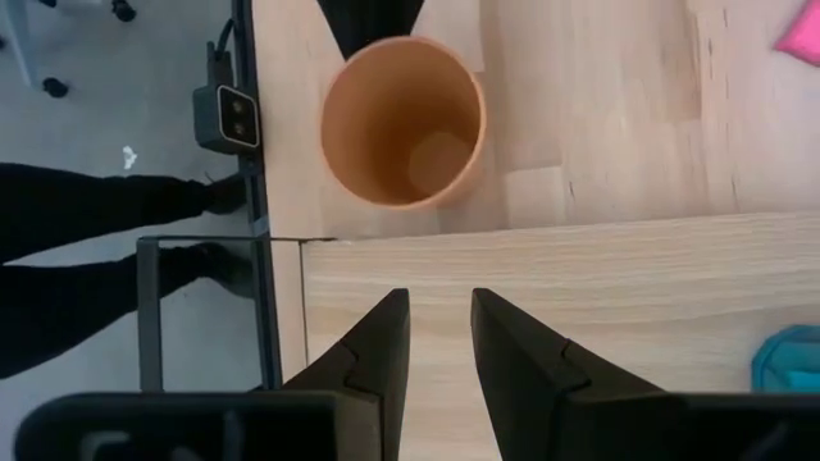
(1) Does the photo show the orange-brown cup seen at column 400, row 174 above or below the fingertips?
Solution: The orange-brown cup seen at column 400, row 174 appears above the fingertips in the photo.
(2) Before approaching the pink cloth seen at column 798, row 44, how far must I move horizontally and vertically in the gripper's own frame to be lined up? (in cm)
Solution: The in-plane displacement from the gripper axis to the pink cloth seen at column 798, row 44 amounts to 23.8 centimeters right and 7.7 centimeters up.
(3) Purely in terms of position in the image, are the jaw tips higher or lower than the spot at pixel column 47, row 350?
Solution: In the image, the jaw tips appear higher than the spot at pixel column 47, row 350.
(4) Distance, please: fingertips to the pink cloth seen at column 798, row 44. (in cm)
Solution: Straight-line range from the fingertips to the pink cloth seen at column 798, row 44: 31.8 centimeters.
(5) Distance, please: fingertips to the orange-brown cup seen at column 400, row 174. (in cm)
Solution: Straight-line range from the fingertips to the orange-brown cup seen at column 400, row 174: 21.3 centimeters.
